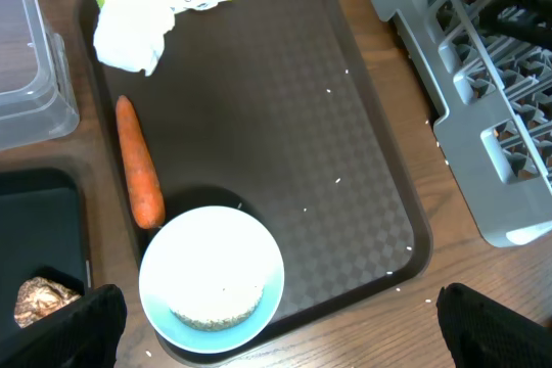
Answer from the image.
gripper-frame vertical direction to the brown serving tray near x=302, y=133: Down
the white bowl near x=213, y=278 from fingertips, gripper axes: 6.5 centimeters to the left, 14.3 centimeters down and 16.8 centimeters forward
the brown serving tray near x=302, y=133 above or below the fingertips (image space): Above
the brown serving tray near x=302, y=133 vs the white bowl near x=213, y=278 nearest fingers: The white bowl
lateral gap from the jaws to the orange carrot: 13.1 centimeters to the left
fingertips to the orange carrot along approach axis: 20.6 centimeters
